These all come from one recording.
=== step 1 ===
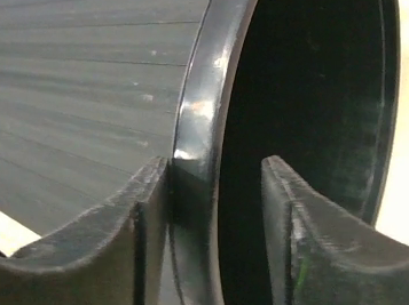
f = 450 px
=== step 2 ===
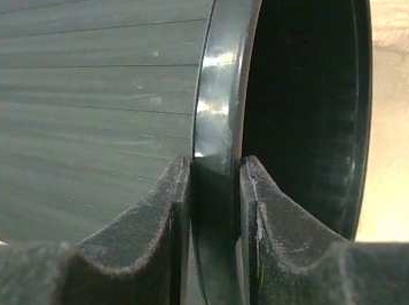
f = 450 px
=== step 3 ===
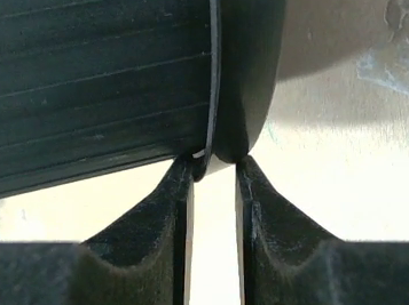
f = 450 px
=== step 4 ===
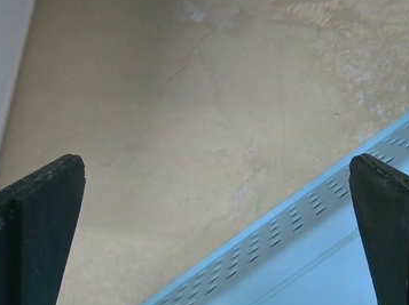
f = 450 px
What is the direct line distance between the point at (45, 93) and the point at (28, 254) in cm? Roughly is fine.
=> 24 centimeters.
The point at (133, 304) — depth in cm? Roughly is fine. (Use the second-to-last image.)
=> 5 centimeters.
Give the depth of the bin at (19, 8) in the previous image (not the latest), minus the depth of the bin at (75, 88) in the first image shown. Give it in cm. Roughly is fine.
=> -7 centimeters.
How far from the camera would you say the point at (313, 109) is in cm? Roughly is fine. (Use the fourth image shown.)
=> 30 centimeters.
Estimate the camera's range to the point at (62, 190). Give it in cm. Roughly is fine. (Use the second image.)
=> 19 centimeters.
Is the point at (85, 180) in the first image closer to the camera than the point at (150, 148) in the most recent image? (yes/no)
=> Yes.
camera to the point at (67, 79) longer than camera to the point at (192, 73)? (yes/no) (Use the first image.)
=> Yes.
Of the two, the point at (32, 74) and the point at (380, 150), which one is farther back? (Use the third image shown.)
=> The point at (380, 150).
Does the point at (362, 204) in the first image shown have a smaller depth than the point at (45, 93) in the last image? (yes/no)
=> Yes.
